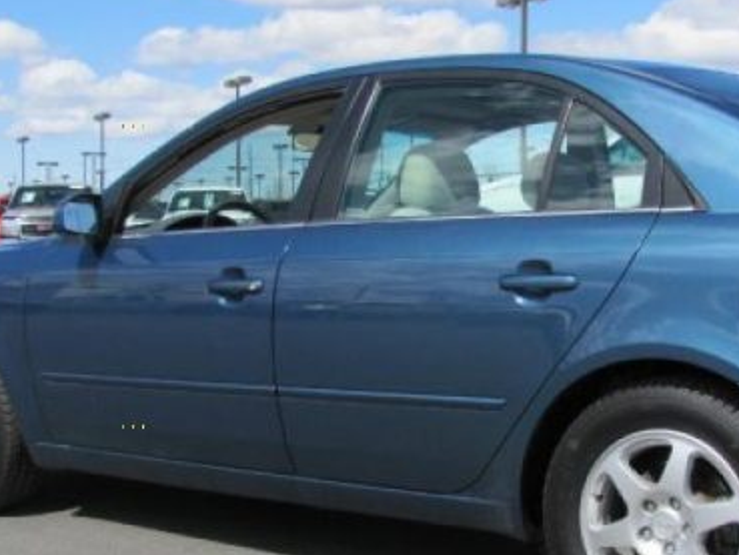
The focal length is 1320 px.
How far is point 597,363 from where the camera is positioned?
11.3 feet

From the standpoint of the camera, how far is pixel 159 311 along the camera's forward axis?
455cm

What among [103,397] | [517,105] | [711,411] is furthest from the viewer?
[103,397]

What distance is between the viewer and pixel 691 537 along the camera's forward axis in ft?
11.0

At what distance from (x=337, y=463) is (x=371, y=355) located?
0.39 meters

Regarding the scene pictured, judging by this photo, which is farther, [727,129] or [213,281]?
[213,281]

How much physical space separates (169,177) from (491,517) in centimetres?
183

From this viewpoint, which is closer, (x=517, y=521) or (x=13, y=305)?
(x=517, y=521)

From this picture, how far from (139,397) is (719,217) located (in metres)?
2.19

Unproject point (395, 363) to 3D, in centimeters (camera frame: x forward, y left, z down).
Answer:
(388, -8, 25)

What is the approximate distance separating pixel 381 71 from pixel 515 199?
2.52ft

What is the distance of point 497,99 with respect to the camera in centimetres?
402

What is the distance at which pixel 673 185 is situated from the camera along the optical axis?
3.51 meters

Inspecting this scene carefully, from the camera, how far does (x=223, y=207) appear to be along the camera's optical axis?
15.6 ft

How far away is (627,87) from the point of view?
12.2 ft

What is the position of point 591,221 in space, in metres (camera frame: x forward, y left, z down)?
(3.60, -0.61, -0.16)

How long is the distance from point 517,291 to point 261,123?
1355mm

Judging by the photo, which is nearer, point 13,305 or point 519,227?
point 519,227

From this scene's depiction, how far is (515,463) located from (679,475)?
51 cm

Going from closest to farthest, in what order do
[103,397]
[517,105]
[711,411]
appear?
[711,411] → [517,105] → [103,397]

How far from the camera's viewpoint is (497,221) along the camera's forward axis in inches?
149

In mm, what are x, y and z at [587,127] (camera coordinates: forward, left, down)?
(3746, -624, -432)

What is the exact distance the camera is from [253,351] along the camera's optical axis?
14.0ft
